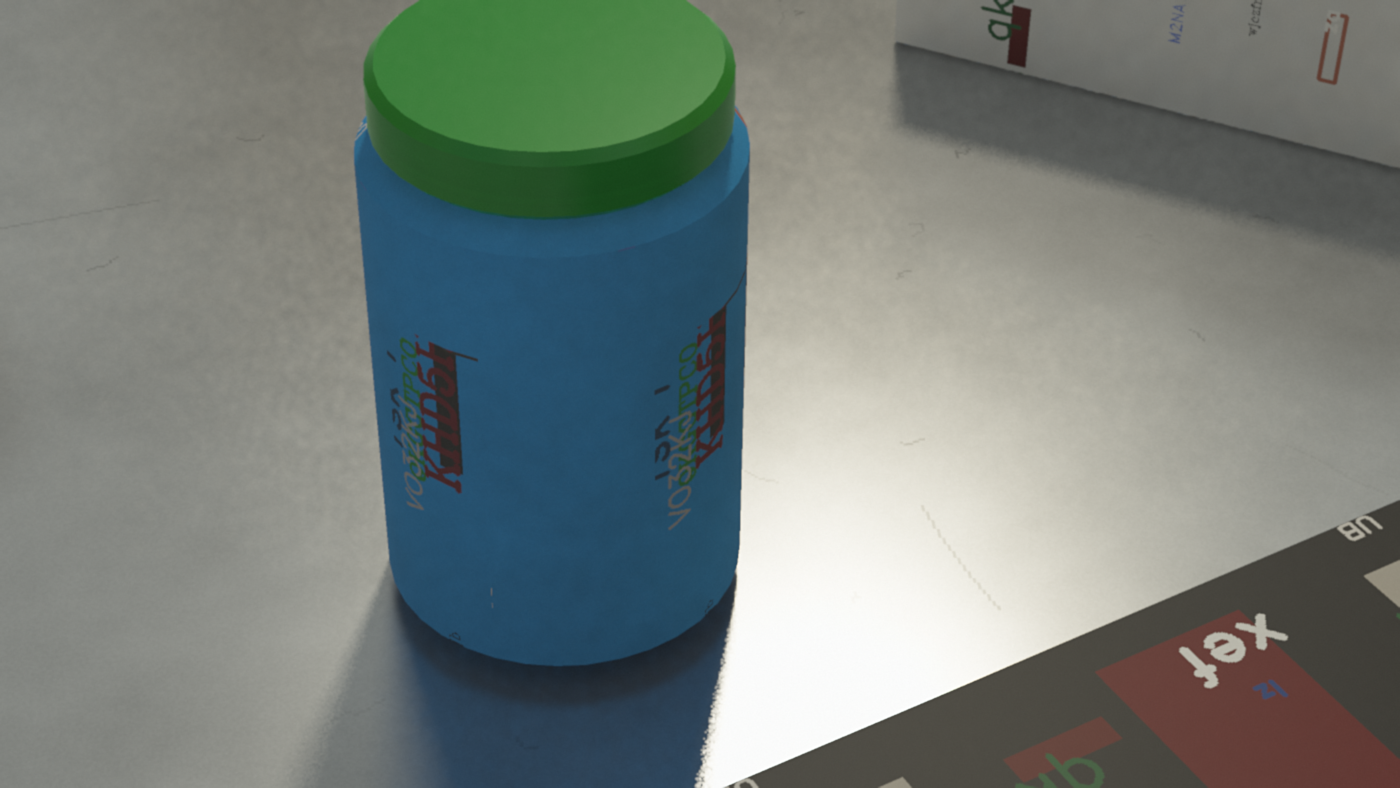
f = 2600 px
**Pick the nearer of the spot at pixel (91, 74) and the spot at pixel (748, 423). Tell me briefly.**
The spot at pixel (748, 423) is the nearer one.

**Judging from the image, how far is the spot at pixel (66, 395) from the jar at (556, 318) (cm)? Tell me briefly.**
Just about 18.6 cm.

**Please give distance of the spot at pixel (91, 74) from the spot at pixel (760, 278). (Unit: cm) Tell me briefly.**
Roughly 21.3 cm.

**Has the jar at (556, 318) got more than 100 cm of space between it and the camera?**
no

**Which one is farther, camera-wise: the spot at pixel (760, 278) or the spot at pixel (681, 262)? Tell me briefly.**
The spot at pixel (760, 278) is deeper.

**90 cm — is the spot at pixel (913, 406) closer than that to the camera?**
yes

